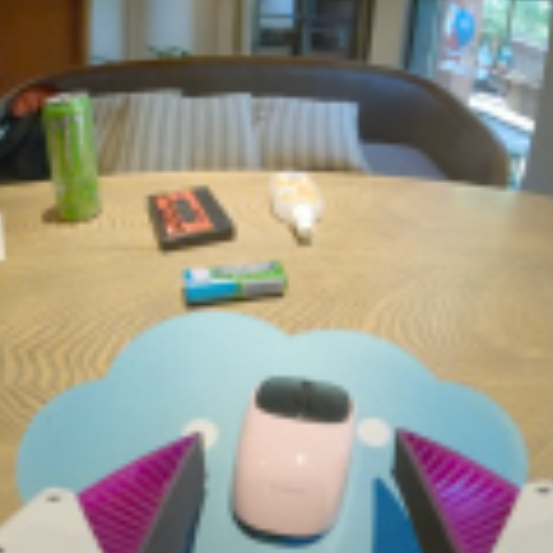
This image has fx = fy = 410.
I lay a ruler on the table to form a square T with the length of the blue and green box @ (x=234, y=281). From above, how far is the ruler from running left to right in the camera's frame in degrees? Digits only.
74
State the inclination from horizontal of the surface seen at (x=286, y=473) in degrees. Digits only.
22
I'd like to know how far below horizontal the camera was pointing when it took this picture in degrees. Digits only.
34
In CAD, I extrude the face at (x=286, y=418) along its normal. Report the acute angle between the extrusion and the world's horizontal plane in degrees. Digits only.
83
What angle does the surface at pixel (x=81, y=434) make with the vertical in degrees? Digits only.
90
